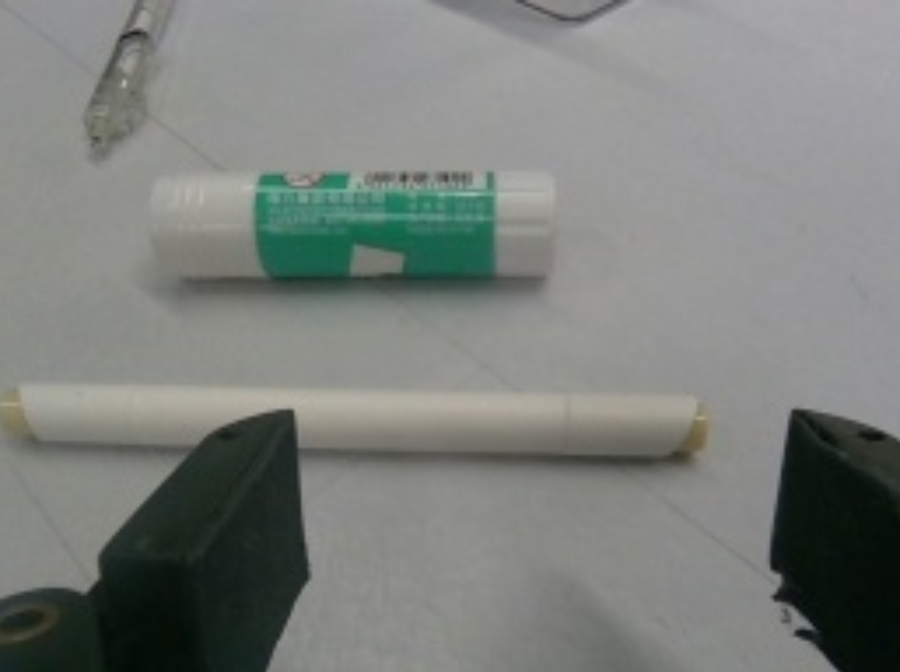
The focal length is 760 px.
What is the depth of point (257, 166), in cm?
23.1
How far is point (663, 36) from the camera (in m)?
0.28
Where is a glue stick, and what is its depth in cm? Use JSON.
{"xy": [351, 229], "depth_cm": 18.1}
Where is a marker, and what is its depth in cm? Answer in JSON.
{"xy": [351, 421], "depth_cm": 15.9}
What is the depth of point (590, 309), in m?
0.19
